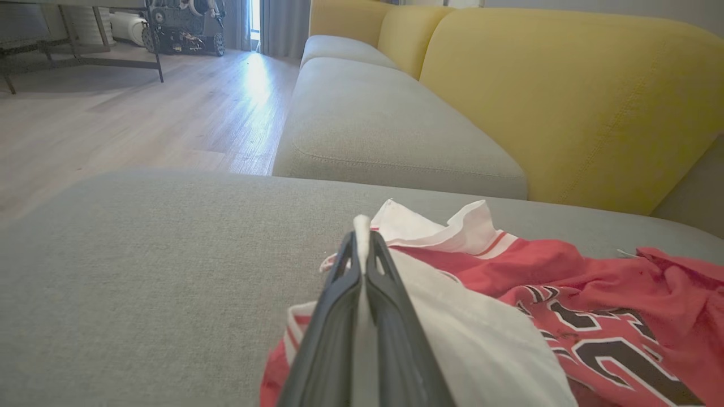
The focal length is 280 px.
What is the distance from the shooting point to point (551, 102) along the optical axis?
61.9cm

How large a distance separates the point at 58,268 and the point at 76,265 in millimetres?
12

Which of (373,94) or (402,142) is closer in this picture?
(402,142)

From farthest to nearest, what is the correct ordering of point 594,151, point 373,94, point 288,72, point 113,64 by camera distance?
point 288,72
point 113,64
point 373,94
point 594,151

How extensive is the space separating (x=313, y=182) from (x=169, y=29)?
10.087 feet

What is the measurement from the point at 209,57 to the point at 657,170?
315.5 cm

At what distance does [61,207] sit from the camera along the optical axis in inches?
10.34

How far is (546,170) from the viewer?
0.622 meters

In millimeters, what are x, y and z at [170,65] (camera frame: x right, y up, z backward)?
(-1492, 1175, -2094)

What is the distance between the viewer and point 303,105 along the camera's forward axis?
69.5cm

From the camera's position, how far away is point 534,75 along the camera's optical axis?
0.675m

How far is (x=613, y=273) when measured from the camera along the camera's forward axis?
0.783 feet

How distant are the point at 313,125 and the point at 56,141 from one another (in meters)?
1.154

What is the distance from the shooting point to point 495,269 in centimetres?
22.5

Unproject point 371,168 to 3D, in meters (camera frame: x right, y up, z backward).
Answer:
(0.019, 0.090, -0.529)

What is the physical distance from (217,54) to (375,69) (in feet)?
7.326

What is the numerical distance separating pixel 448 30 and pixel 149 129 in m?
1.362

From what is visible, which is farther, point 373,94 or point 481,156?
point 373,94

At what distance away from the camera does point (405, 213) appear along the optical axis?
0.255 metres

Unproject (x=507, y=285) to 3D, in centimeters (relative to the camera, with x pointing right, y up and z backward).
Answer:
(11.7, -5.6, -21.9)

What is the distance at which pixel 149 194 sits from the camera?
0.294 metres

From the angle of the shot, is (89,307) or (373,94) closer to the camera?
(89,307)

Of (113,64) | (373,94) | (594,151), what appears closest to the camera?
(594,151)
